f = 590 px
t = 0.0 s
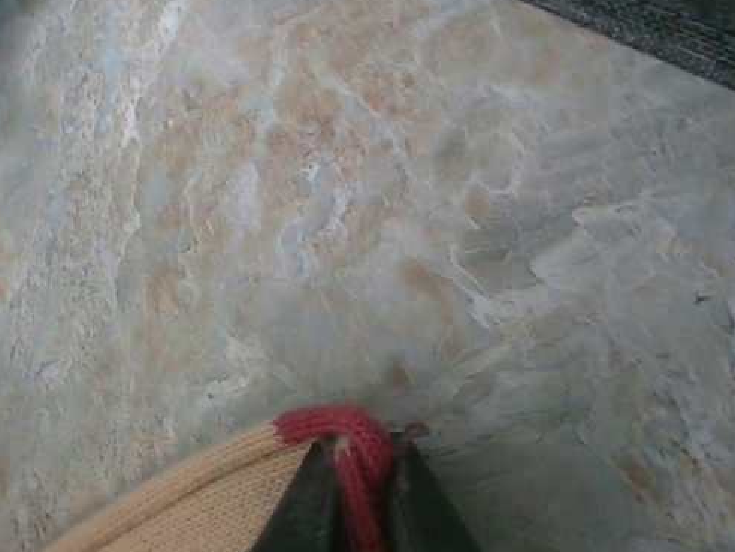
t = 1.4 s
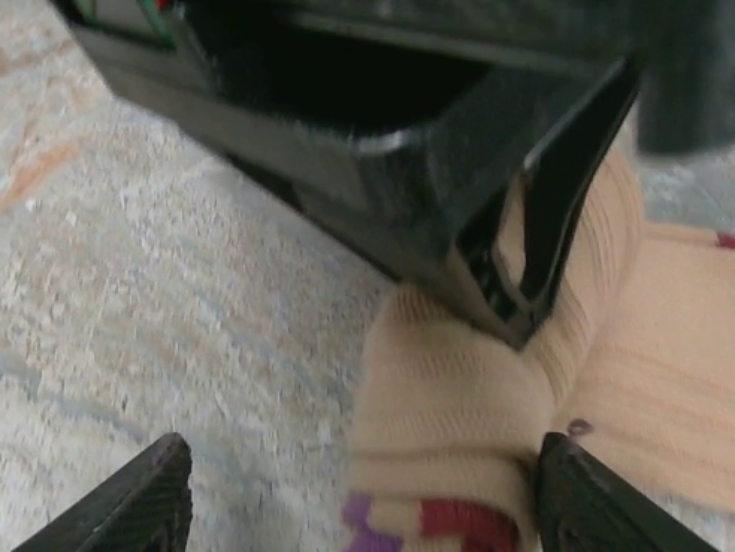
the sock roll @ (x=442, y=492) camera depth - 9.9 cm
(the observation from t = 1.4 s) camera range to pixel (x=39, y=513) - 11.6 cm
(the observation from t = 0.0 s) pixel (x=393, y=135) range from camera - 11.1 cm
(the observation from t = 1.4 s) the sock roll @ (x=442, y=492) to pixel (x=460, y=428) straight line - 1.1 cm
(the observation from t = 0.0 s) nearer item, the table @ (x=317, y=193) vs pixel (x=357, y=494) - pixel (x=357, y=494)
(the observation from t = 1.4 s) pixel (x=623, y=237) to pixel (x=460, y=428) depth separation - 3.9 cm
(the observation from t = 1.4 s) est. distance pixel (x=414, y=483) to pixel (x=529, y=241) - 5.2 cm
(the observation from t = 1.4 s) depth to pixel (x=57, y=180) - 15.3 cm
